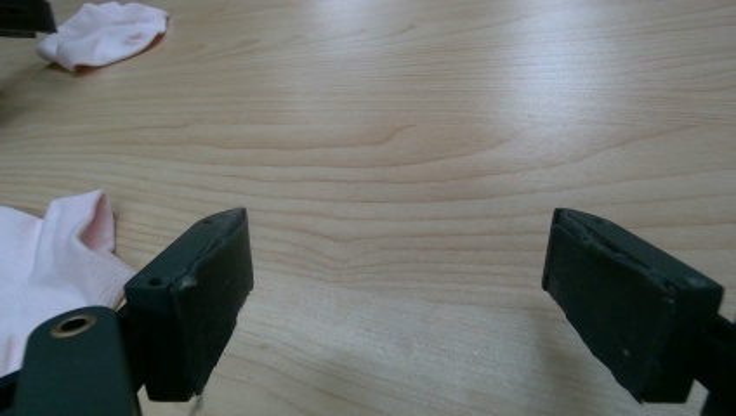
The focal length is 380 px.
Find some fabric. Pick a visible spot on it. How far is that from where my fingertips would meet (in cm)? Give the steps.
Where the fingertips would meet: pixel (397, 229), depth: about 11.2 cm
Fabric: pixel (111, 30), depth: about 33.1 cm
Ahead = object depth - fingertip depth = 33.1 - 11.2 = 21.9 cm
Right of the fingertips: about -23.5 cm
Down from the fingertips: about -16.4 cm
Distance = sqrt(ahead^2 + right^2 + down^2) = sqrt(21.9^2 + (-23.5)^2 + (-16.4)^2) = 36.1 cm
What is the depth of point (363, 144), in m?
0.177
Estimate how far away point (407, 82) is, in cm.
20.1
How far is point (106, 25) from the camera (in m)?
0.335
